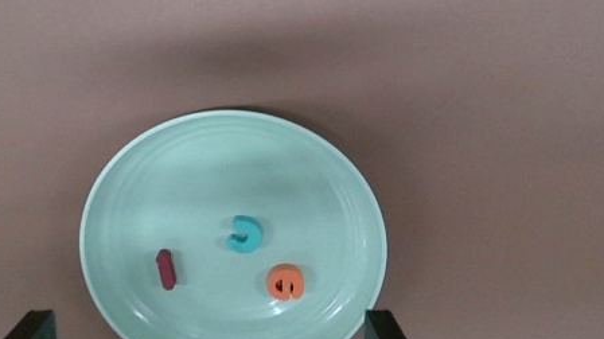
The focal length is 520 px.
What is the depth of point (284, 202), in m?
0.34
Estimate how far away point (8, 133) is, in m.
0.34
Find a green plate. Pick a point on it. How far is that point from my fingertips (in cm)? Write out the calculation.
Where the fingertips would meet: pixel (212, 321), depth: about 16.4 cm
Green plate: pixel (203, 168), depth: about 33.9 cm
Ahead = object depth - fingertip depth = 33.9 - 16.4 = 17.5 cm
Right of the fingertips: about -1.6 cm
Down from the fingertips: about -3.3 cm
Straight-line distance = sqrt(ahead^2 + right^2 + down^2) = sqrt(17.5^2 + (-1.6)^2 + (-3.3)^2) = 17.9 cm
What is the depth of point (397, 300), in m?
0.37
